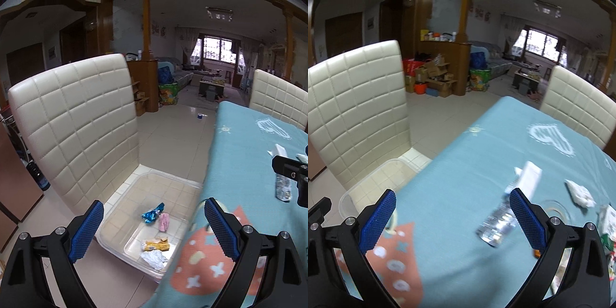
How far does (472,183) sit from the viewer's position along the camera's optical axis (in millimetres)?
238

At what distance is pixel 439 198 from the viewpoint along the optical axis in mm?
212

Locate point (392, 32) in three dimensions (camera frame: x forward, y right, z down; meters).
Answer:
(2.080, -1.471, -2.647)

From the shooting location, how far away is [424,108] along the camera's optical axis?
1842 mm

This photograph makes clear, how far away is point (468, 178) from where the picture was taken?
243 mm

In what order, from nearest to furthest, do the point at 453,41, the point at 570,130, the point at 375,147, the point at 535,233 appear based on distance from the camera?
1. the point at 535,233
2. the point at 570,130
3. the point at 375,147
4. the point at 453,41

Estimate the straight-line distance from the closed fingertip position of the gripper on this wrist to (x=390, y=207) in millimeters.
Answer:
58

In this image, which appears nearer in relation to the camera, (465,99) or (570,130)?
(570,130)

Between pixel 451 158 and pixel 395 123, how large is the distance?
1.223ft

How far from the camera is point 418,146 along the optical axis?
4.432 ft

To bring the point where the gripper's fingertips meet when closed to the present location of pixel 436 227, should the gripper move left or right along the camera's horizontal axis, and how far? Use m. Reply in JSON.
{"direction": "left", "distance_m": 0.027}

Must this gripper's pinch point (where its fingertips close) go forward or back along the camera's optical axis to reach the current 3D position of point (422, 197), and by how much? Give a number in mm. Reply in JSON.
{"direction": "forward", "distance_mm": 79}

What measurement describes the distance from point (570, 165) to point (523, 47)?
5.83 m

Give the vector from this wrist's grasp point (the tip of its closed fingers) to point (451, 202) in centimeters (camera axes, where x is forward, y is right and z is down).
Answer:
(8.0, -0.7, 3.8)

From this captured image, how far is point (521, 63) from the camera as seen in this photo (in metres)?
4.00

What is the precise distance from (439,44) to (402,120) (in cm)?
195.6

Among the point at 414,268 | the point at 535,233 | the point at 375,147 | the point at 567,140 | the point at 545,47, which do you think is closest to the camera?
the point at 535,233

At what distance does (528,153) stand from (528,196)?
0.13 metres

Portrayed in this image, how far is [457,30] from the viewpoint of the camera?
176.5 cm

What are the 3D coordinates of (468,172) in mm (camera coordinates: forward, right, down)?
(253, 12, 32)

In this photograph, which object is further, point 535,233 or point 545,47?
point 545,47

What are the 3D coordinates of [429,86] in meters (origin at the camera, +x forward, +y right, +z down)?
(2.096, -0.499, -1.069)

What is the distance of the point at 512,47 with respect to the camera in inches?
165.22

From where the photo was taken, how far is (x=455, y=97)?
2160 millimetres

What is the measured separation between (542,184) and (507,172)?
77 millimetres

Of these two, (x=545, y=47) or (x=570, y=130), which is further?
(x=545, y=47)

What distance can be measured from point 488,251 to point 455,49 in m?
2.26
